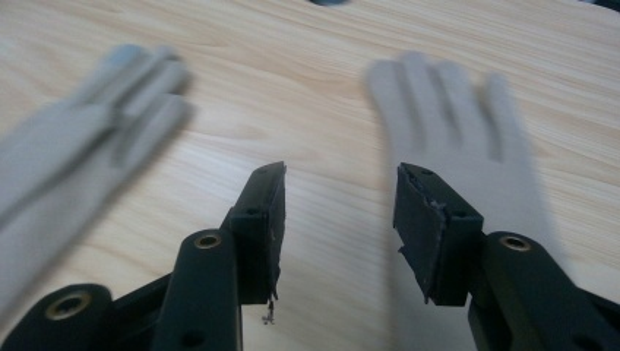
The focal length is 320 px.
Let me know the depth of the flat tan glove at (455, 123).
A: 0.184 metres
B: 0.040 metres
C: 0.085 metres
D: 0.396 metres
A
Next: point (598, 82) or point (190, 163), which is closer to the camera?
A: point (190, 163)
B: point (598, 82)
A
Is the gap between the camera and point (25, 195) smaller than 0.081 metres?
A: No
B: Yes
A
Compare the depth of point (451, 164) and point (386, 29). Which is farther?
A: point (451, 164)
B: point (386, 29)
B
checking depth order, point (177, 174) or point (266, 313) nearer the camera?
A: point (177, 174)
B: point (266, 313)
B
Q: distance between point (177, 174) and the flat tan glove at (455, 123)?
A: 0.163 metres
B: 0.312 metres
A
